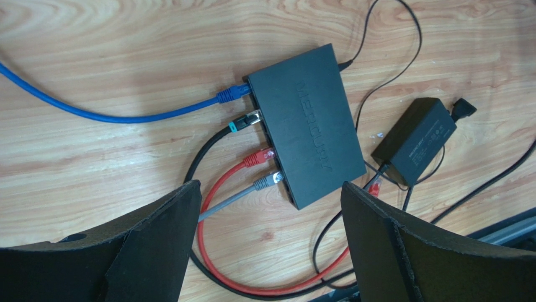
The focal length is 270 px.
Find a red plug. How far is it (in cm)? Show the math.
Position in the image: (256, 158)
Edges: (243, 162), (273, 152)
Size in pixels = sqrt((273 - 243)**2 + (162 - 152)**2) = 32 px
Actual size ~ 3.4 cm
Depth = focal length * actual size / size in pixels = 270 * 3.4 / 32 = 28.7 cm
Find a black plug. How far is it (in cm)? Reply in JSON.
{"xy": [464, 109], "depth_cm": 38.0}
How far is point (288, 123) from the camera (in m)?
0.286
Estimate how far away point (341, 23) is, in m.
0.314
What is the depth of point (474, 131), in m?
0.428
